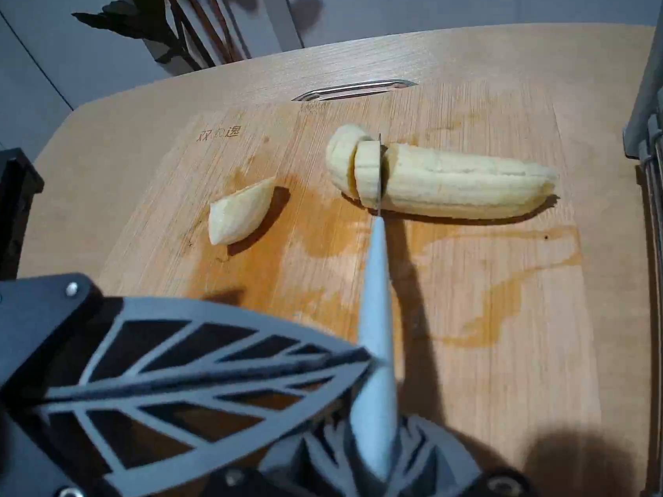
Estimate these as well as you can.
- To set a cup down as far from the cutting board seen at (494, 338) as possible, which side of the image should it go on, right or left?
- left
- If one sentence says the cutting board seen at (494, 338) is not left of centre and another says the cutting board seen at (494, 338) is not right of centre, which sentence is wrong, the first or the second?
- the second
